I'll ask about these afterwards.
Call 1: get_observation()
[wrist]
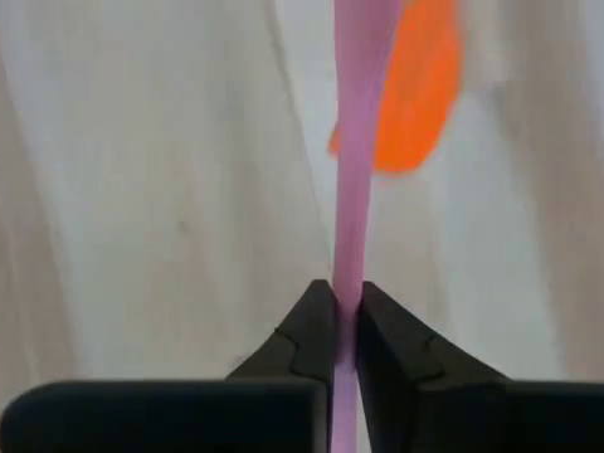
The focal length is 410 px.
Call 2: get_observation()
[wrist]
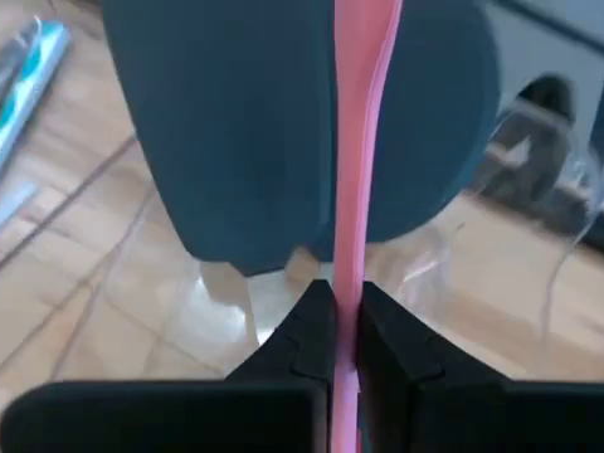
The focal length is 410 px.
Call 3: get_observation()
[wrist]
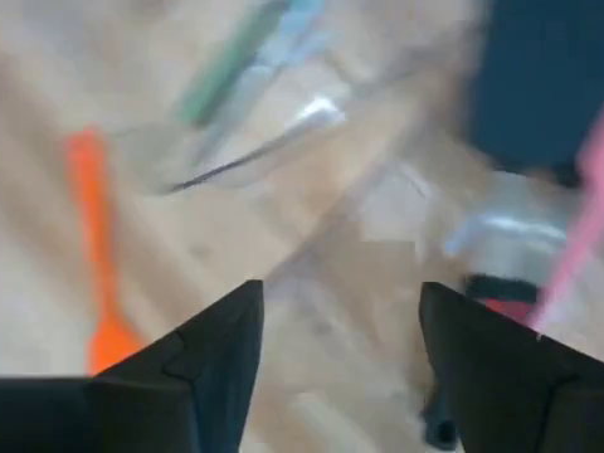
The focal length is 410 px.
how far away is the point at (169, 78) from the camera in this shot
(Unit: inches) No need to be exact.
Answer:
12 inches.
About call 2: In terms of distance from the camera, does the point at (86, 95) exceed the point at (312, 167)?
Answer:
Yes
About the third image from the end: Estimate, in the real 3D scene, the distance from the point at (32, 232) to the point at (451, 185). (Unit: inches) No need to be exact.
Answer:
Roughly 6 inches.
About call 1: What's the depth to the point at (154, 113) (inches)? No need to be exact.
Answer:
It's 6 inches away.
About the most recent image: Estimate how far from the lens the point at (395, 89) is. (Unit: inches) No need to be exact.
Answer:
Maybe 11 inches.
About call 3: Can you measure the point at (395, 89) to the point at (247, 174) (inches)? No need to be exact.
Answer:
Close to 5 inches.
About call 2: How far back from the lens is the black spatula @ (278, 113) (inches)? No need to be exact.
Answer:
Close to 6 inches.
